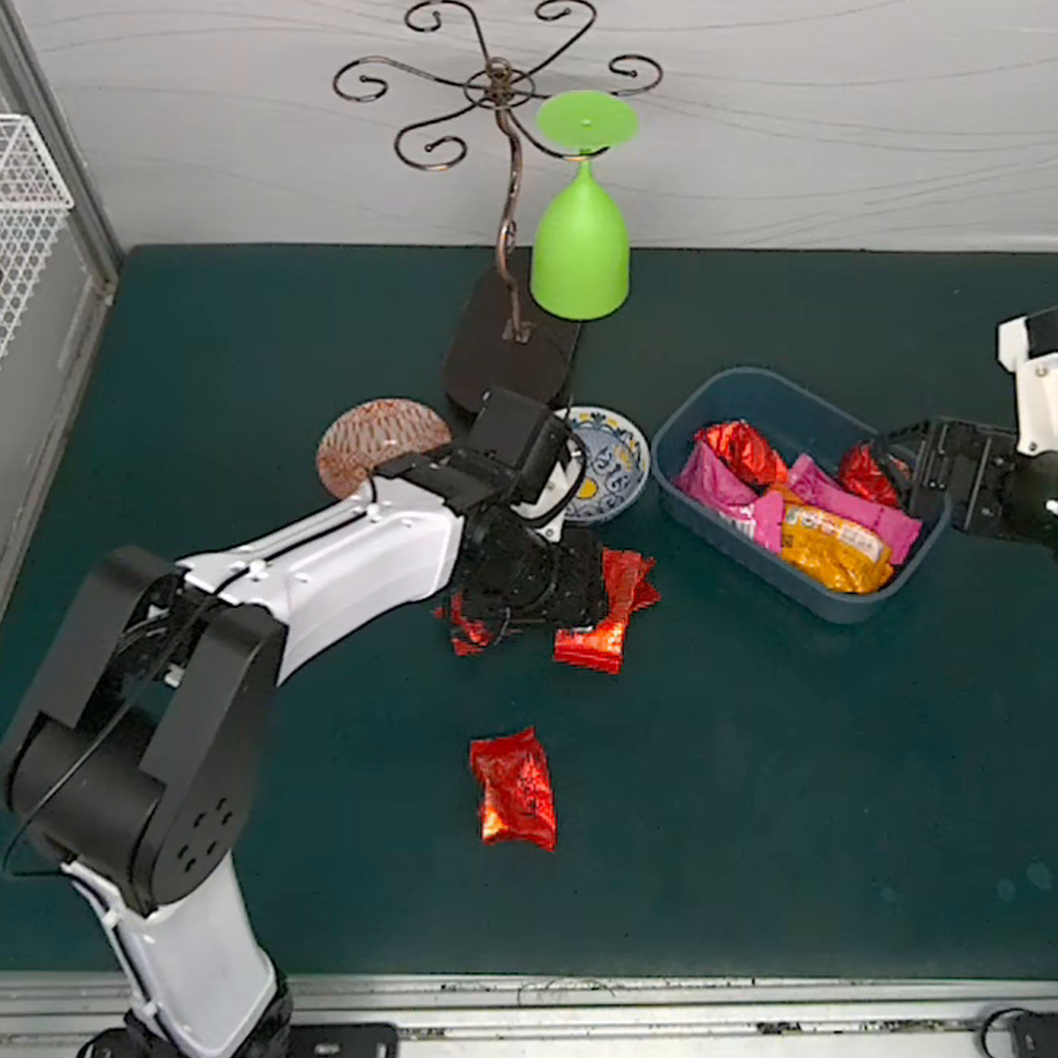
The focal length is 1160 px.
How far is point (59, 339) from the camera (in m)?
1.202
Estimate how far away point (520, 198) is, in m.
1.028
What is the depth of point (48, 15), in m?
1.041
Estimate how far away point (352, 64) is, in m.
0.915
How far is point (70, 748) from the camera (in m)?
0.489
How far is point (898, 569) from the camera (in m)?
0.945
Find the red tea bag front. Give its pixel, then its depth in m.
(515, 797), 0.854 m
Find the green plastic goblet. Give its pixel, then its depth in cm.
(580, 244), 91.9 cm
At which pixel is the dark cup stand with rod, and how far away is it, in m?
(512, 355), 1.140 m
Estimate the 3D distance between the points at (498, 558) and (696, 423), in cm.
36.4
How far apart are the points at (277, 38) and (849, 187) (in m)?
0.580
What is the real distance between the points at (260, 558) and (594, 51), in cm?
55.1
